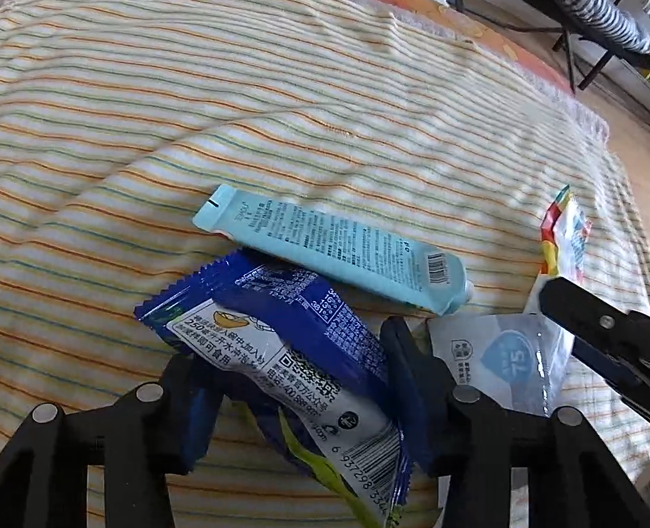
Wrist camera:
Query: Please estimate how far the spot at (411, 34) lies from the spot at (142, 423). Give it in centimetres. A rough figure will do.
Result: 29 cm
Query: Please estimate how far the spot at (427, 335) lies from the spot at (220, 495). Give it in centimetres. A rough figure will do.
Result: 10 cm
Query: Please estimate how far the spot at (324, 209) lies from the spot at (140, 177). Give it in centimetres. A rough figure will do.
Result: 8 cm
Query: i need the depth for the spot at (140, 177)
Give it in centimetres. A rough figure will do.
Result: 13 cm
